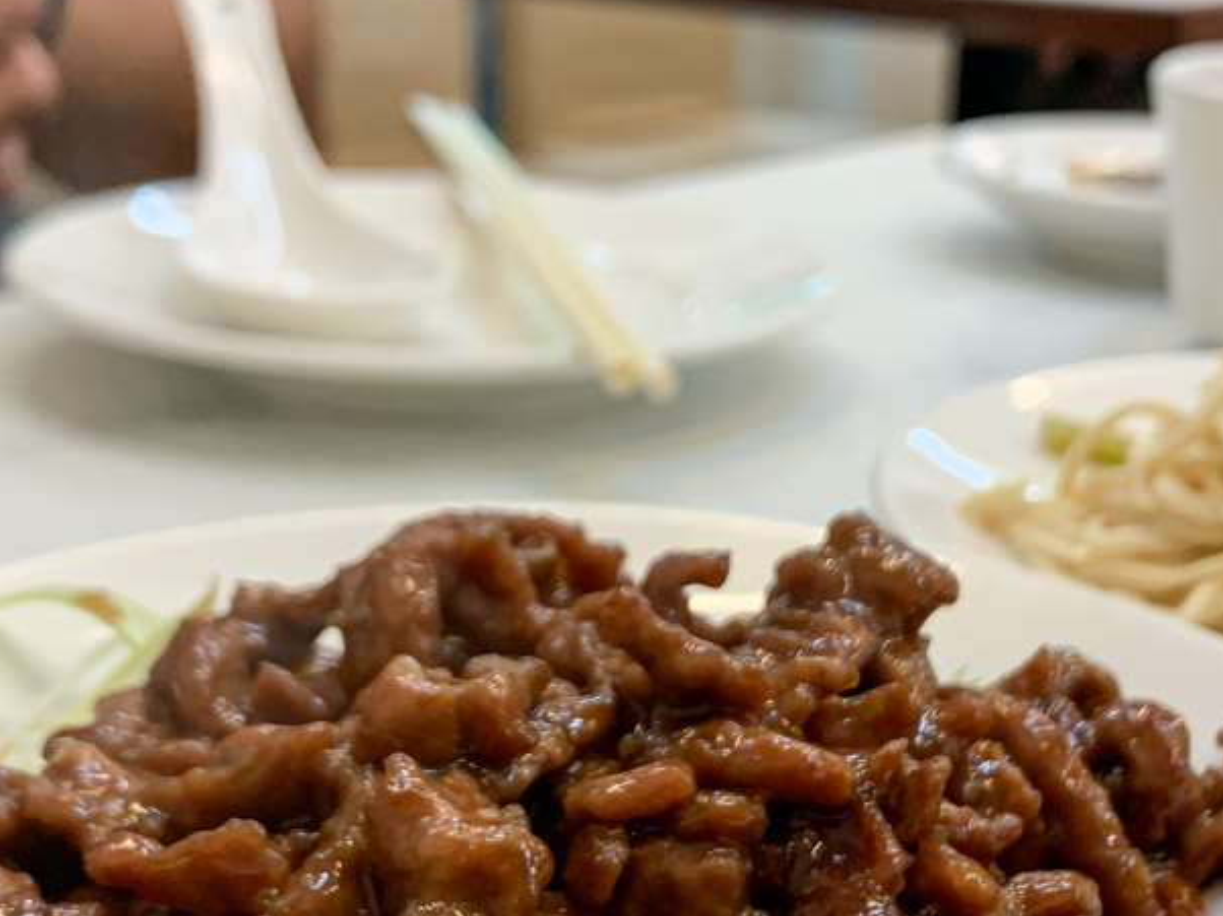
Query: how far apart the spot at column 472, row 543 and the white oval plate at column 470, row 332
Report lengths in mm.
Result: 201 millimetres.
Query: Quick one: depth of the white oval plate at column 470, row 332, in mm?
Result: 521 millimetres.
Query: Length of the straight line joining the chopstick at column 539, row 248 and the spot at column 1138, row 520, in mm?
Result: 142 millimetres.
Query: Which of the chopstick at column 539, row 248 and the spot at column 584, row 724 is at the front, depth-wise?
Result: The spot at column 584, row 724.
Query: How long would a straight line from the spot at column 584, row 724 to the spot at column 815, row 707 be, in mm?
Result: 28 millimetres.
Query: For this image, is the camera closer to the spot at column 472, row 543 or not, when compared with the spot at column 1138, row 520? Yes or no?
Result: Yes.
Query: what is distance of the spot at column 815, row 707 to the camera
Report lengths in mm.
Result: 315 millimetres.
